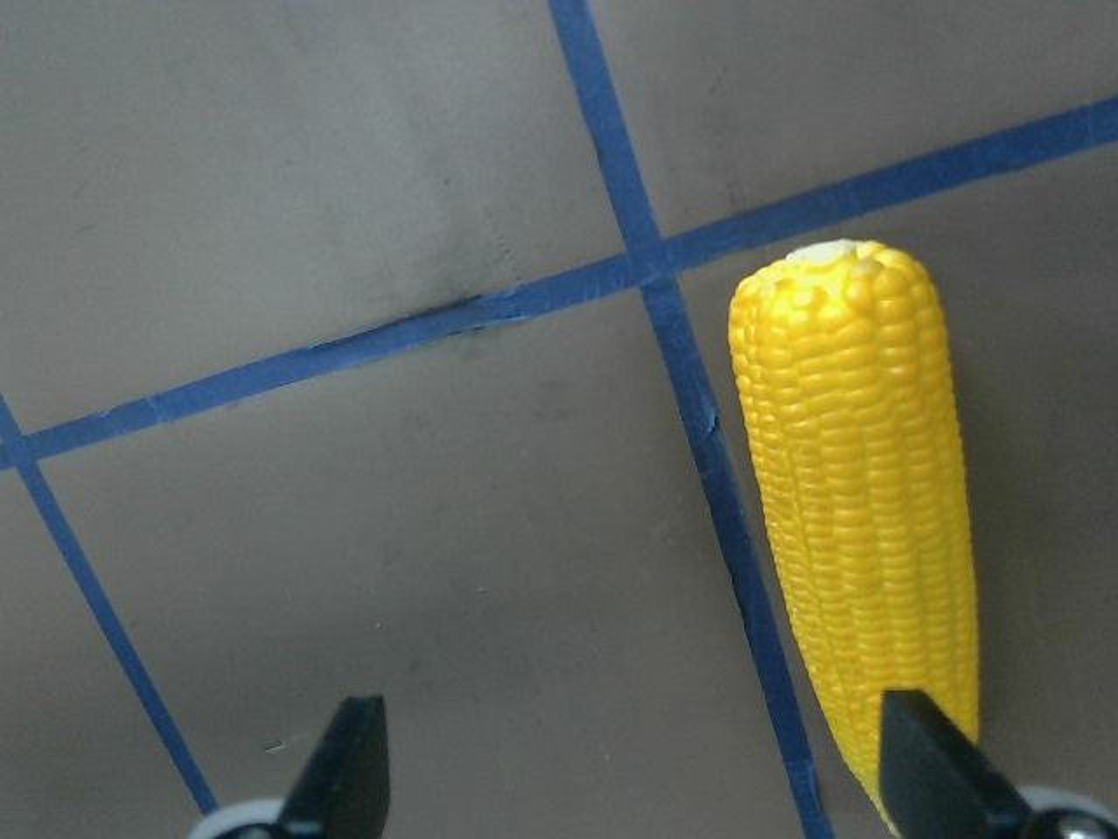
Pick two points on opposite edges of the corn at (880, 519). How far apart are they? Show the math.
Actual size ≈ 4.8 cm
Opposite edges: (770, 542), (965, 502)
Size in pixels = √((965 − 770)² + (542 − 502)²) = 199 px
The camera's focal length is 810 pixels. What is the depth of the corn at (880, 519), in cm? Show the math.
Distance from the camera = focal length × actual size ÷ size in pixels = 810 × 4.8 ÷ 199 = 19.5 cm
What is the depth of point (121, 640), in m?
0.312
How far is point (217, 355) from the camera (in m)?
0.263
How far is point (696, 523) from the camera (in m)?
0.250
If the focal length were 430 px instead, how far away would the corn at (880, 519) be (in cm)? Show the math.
Distance from the camera = focal length × actual size ÷ size in pixels = 430 × 4.8 ÷ 199 = 10.4 cm
